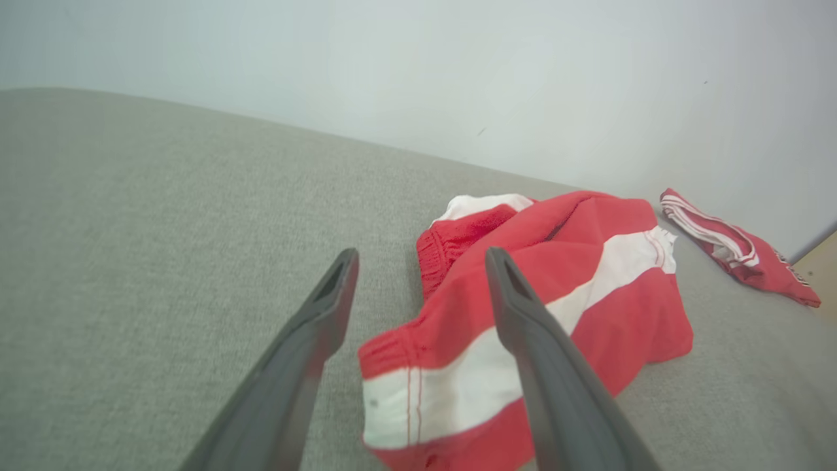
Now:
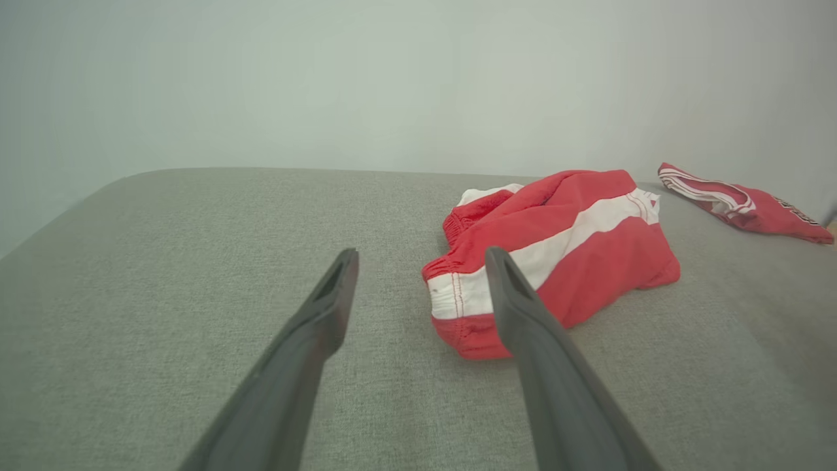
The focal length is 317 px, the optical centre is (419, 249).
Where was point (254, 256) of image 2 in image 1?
[127, 250]
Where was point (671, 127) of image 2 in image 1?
[677, 149]
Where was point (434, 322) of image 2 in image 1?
[373, 460]
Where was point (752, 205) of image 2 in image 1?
[756, 257]
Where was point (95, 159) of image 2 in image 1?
out of view
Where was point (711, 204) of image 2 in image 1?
[713, 247]
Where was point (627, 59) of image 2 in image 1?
[654, 63]
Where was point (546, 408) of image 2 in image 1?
on the gripper
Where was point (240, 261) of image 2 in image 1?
[103, 256]
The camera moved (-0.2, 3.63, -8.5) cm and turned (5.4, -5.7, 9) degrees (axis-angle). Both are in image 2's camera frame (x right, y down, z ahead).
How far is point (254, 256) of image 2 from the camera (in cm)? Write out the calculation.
Match in image 1: (127, 250)
Lens distortion: too large to triangulate
Estimated depth ≈ 27.2 cm
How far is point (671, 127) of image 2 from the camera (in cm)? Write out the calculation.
Match in image 1: (677, 149)
Lens distortion: too large to triangulate
Estimated depth ≈ 69.8 cm
